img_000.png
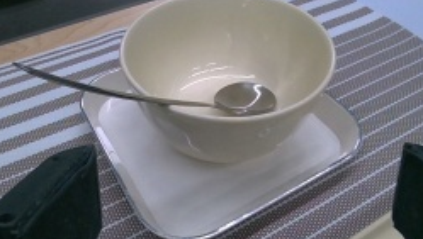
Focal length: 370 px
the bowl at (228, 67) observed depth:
27 cm
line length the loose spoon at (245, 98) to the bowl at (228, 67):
3 cm
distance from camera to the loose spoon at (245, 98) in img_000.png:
25 cm
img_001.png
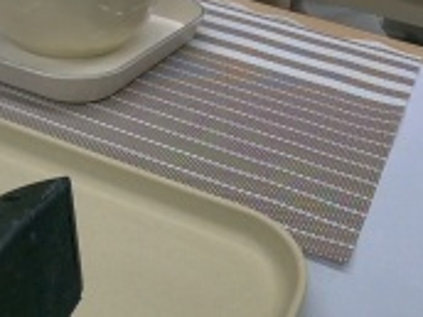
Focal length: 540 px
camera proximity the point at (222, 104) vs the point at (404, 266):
the point at (404, 266)
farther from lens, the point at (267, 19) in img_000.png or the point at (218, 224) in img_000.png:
the point at (267, 19) in img_000.png
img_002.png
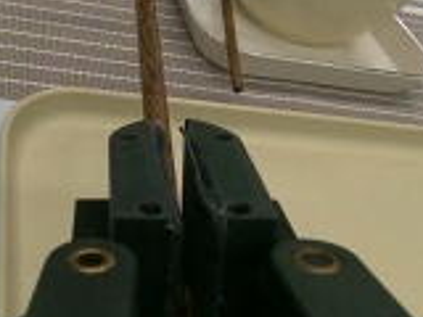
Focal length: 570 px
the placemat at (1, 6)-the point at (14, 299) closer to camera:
the point at (14, 299)
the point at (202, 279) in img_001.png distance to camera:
19 cm
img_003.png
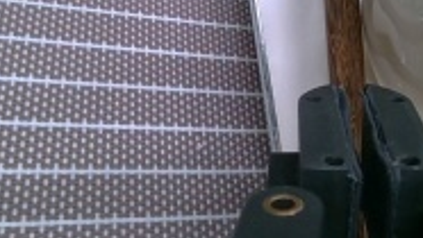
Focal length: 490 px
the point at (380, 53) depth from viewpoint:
13 cm
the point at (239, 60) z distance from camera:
16 cm
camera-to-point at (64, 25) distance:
15 cm
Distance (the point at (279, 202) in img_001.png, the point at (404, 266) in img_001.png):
6 cm
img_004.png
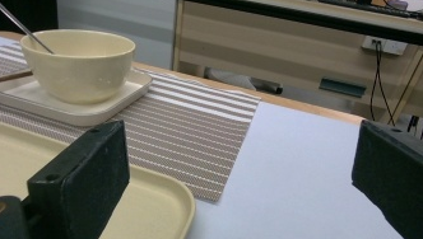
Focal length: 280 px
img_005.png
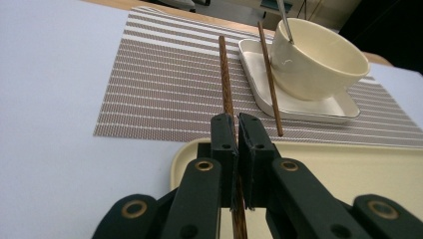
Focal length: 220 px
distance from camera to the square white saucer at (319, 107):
29 cm
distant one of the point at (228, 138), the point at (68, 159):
the point at (68, 159)
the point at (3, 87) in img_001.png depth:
29 cm
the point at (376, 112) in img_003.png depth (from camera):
9 cm
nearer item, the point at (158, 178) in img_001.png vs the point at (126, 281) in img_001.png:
the point at (126, 281) in img_001.png
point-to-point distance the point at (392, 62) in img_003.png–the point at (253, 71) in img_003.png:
5 cm
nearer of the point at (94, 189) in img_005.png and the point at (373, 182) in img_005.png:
the point at (94, 189) in img_005.png
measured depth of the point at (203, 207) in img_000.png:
21 cm
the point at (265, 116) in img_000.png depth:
17 cm
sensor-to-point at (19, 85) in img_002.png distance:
24 cm
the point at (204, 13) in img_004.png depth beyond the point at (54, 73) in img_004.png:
111 cm
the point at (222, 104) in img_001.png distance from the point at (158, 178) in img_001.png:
9 cm
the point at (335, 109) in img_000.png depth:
25 cm
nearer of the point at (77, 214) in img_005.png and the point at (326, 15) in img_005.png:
the point at (77, 214) in img_005.png
